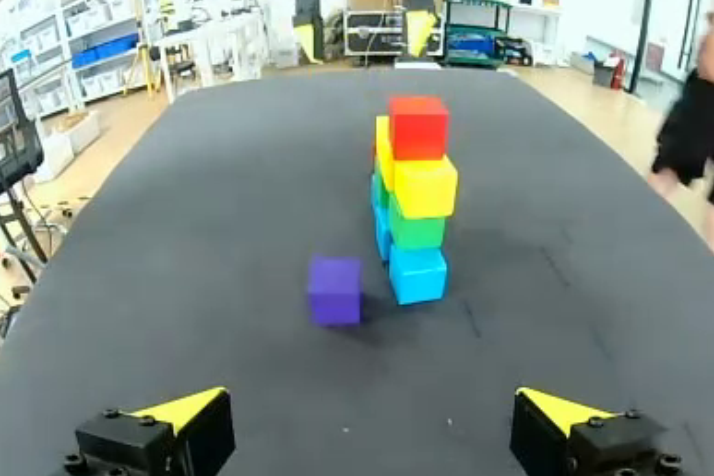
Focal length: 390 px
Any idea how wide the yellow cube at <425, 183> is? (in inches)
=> Approximately 1.4 in
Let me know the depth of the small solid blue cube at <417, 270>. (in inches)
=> Approximately 9.5 in
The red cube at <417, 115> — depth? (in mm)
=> Approximately 204 mm
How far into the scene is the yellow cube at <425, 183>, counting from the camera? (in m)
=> Approximately 0.216 m
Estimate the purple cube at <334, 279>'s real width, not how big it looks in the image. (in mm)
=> Approximately 30 mm
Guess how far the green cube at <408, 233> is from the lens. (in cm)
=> Approximately 24.0 cm
